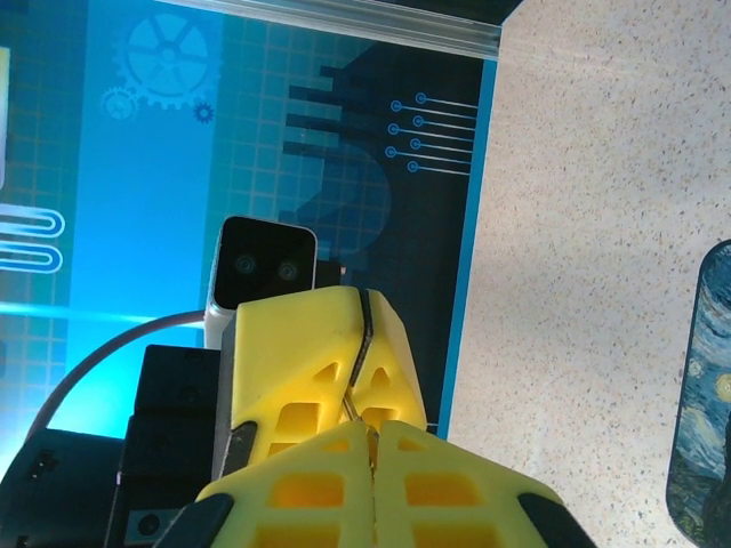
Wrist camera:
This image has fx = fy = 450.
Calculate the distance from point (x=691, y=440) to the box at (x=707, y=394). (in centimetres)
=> 2.2cm or so.
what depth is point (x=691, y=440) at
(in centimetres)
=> The camera is 19.2cm from point (x=691, y=440).
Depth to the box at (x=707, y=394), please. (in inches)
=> That's 7.3in.
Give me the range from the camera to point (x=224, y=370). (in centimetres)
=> It's roughly 12.4cm from the lens.
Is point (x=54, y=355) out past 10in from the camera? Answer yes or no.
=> yes
